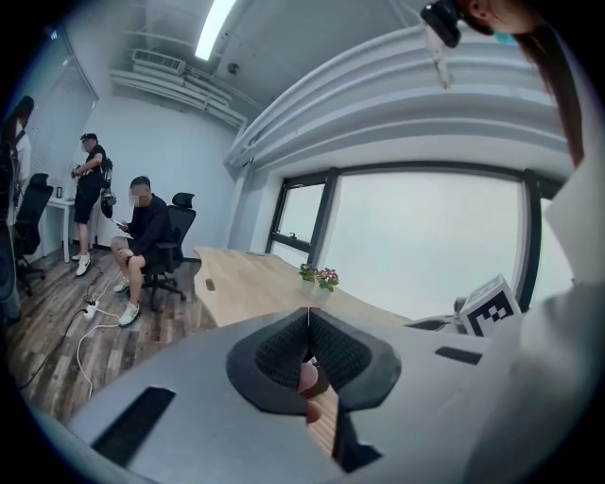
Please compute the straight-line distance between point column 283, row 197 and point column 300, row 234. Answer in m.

Looks like 0.67 metres.

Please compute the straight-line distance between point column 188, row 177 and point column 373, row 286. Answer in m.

Looks like 2.99 metres.

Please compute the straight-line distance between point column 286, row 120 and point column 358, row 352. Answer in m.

Looks like 1.53 metres.

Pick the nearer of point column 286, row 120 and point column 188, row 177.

Point column 286, row 120 is nearer the lens.

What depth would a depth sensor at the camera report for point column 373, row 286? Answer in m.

Maybe 1.05 metres.

